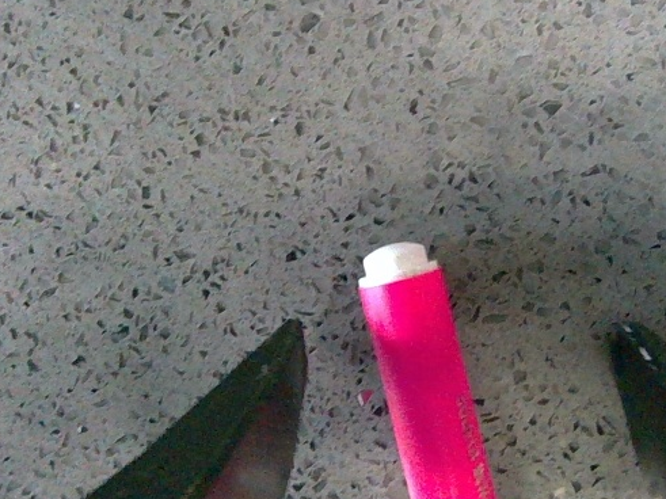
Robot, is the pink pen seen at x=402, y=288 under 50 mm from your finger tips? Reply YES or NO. YES.
